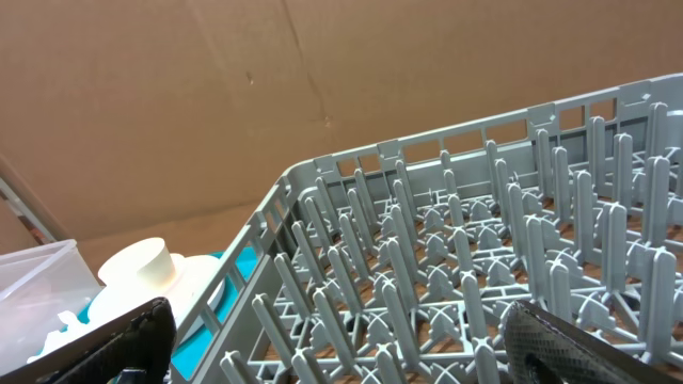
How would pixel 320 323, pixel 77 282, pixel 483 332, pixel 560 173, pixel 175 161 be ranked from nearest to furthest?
pixel 483 332 < pixel 320 323 < pixel 560 173 < pixel 77 282 < pixel 175 161

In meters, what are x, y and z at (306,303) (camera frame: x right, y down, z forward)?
(-0.032, 0.113, 0.347)

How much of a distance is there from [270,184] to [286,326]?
1.242 ft

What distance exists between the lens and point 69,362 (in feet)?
0.20

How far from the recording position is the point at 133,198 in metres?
0.78

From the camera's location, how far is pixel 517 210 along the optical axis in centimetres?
31.0

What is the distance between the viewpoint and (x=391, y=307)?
245 millimetres

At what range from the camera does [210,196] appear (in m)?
0.73

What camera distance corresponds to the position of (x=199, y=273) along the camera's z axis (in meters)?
0.46

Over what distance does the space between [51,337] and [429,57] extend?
628mm

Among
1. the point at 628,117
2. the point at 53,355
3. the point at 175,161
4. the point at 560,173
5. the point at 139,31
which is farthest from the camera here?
the point at 175,161

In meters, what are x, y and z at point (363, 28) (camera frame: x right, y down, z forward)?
(0.038, -0.244, 0.518)

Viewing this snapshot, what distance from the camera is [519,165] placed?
1.419ft

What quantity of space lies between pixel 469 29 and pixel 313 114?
27.3 cm

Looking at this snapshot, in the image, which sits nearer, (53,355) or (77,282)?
(53,355)

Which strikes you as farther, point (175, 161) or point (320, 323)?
point (175, 161)

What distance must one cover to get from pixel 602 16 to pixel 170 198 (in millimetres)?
820

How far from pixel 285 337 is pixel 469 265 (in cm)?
18.4

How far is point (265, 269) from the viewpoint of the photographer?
37.3 cm

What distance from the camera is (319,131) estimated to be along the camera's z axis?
614 mm

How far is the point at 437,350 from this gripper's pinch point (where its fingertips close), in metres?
0.22

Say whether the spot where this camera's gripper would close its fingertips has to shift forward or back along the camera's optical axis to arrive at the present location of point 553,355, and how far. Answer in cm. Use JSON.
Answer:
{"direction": "back", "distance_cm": 2.0}

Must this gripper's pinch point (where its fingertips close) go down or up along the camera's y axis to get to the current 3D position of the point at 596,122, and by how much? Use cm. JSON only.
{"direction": "up", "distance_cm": 10.8}

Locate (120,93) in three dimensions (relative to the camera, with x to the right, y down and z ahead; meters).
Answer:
(-0.415, -0.185, 0.652)

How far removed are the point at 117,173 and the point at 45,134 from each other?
0.566 feet

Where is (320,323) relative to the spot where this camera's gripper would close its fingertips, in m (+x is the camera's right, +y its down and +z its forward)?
(-0.017, 0.091, 0.231)
